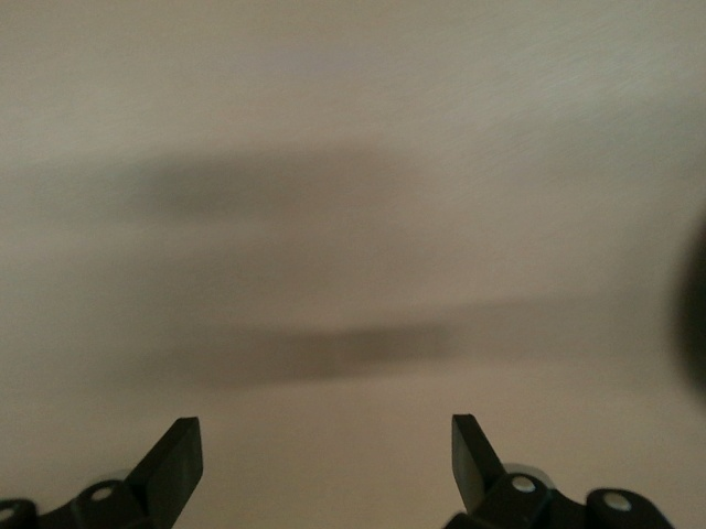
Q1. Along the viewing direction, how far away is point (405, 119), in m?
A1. Roughly 0.195 meters.

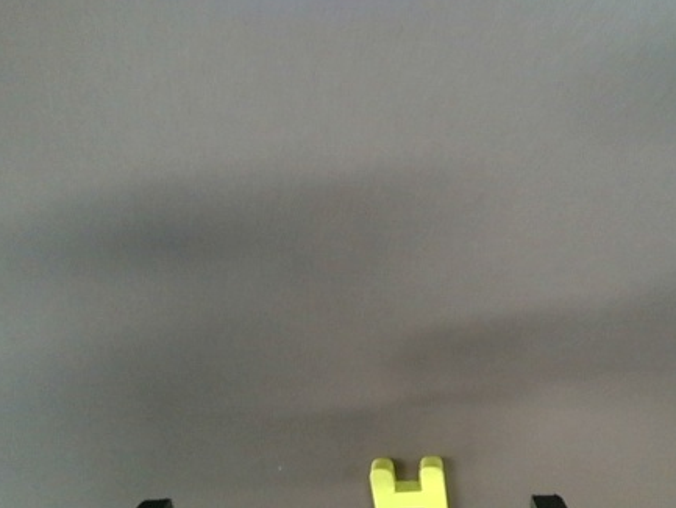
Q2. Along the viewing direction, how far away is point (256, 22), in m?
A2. Roughly 0.205 meters.

